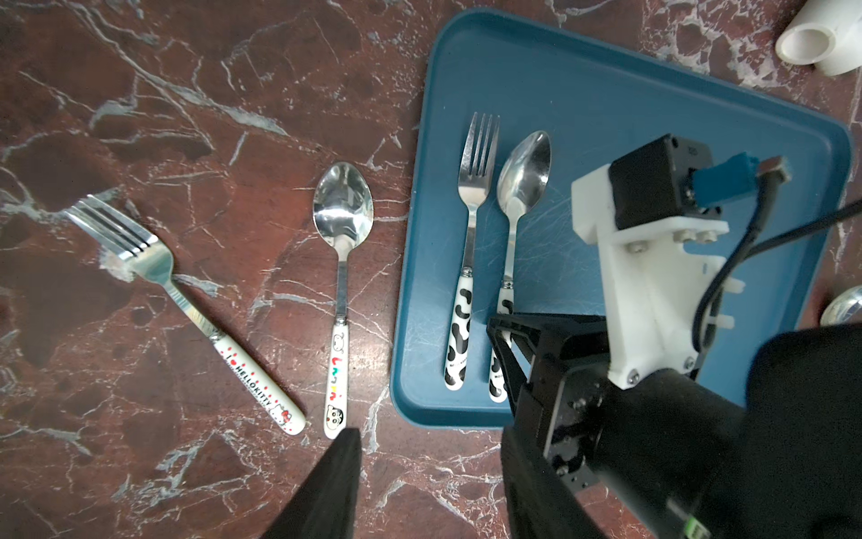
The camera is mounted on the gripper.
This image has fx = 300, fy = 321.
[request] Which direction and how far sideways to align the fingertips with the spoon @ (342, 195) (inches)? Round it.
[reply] Left by 2 inches
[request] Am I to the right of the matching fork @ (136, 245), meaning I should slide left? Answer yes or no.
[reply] Yes
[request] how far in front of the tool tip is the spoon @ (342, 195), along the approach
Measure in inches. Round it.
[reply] Around 5 inches
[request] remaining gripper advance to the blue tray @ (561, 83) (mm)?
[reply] Around 179 millimetres
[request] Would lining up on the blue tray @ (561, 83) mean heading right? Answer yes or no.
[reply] Yes
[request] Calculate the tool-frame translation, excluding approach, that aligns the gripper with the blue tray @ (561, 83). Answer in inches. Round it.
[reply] Right by 4 inches / up by 4 inches
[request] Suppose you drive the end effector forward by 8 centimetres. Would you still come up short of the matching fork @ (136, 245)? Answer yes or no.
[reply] Yes
